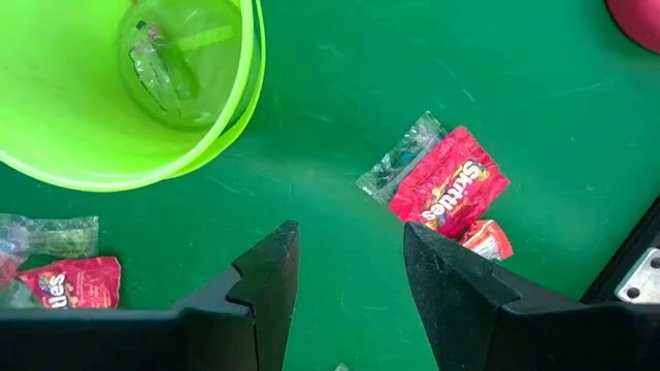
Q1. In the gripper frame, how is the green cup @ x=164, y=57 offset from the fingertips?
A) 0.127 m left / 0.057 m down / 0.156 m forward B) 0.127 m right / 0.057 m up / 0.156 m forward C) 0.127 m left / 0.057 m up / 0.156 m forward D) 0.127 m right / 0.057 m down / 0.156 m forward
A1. C) 0.127 m left / 0.057 m up / 0.156 m forward

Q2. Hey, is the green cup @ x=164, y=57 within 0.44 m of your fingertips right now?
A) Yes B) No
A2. A) Yes

